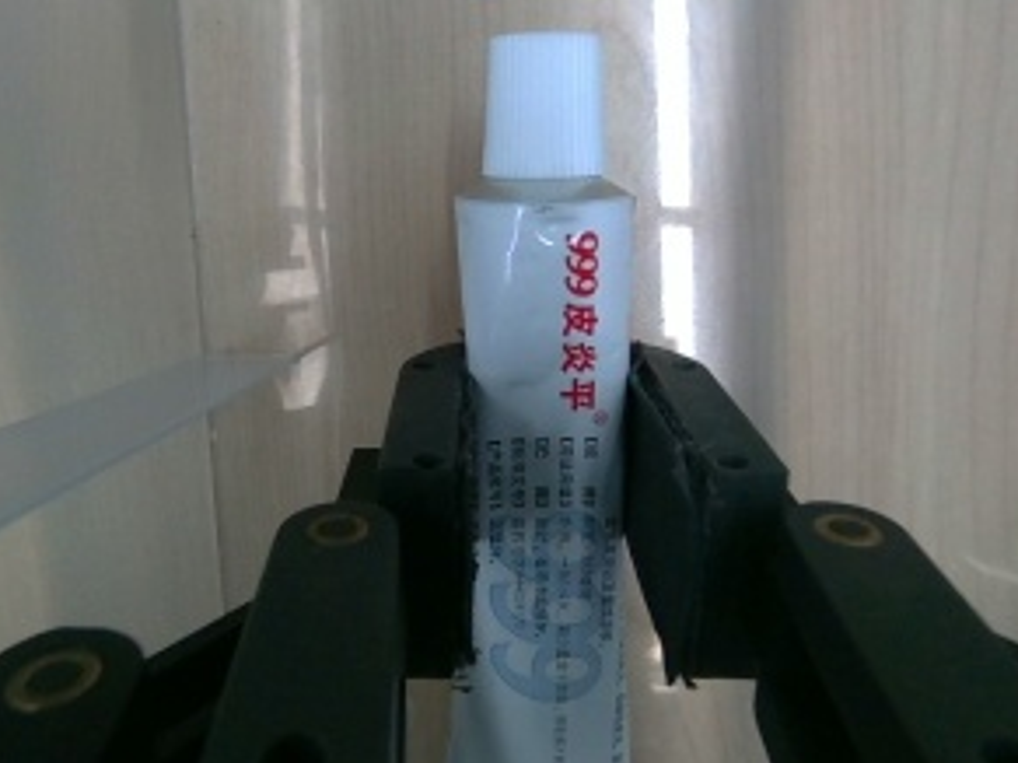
**Question:** Looking at the picture, what's the actual width of the white cap (millimeters)? Roughly is fine. Digits only.
**Answer:** 13

**Question:** How far is the white ointment tube from me, looking through this camera (millimeters)? Roughly is fine. Digits only.
**Answer:** 87

